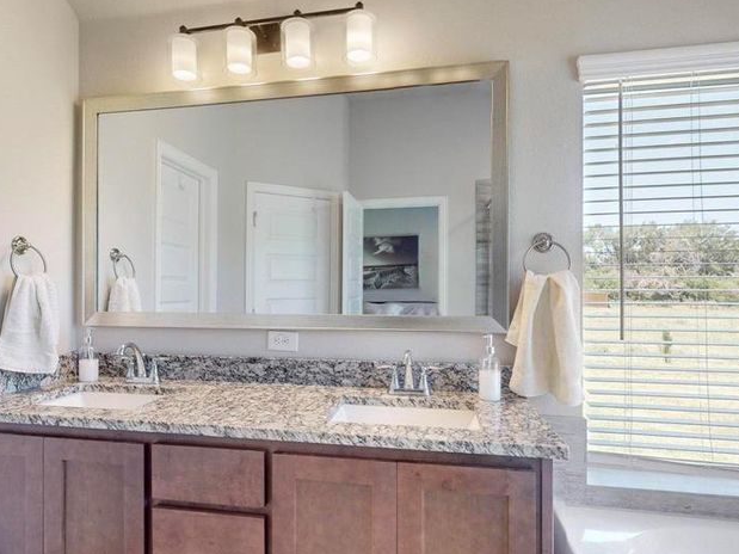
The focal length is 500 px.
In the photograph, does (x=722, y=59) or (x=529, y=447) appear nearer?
(x=529, y=447)

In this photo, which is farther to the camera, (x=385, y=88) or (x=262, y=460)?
(x=385, y=88)

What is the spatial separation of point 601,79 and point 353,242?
988 mm

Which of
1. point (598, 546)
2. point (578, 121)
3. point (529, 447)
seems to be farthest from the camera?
point (578, 121)

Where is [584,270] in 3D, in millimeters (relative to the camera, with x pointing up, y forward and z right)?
(21, 1757, 723)

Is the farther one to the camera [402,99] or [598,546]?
[402,99]

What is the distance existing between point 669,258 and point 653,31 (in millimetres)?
747

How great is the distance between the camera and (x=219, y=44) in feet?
6.42

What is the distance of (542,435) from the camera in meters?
1.28

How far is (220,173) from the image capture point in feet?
6.37

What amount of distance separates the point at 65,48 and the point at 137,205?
686mm

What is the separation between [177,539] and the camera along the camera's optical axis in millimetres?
1323

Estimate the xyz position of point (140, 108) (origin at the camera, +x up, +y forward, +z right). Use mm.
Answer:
(675, 1977, -921)

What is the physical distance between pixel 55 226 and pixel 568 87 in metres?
1.95

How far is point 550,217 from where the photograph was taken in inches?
69.3

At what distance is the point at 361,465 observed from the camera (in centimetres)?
127

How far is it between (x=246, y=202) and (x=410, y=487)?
1.19m

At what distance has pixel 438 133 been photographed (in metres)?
1.81

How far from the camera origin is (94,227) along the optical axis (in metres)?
1.99

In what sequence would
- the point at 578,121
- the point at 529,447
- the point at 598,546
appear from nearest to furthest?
the point at 529,447 → the point at 598,546 → the point at 578,121

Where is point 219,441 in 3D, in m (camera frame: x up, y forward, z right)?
(-0.44, 1.33, -0.41)

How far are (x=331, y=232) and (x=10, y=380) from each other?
4.04ft

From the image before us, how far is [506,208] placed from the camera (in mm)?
1757
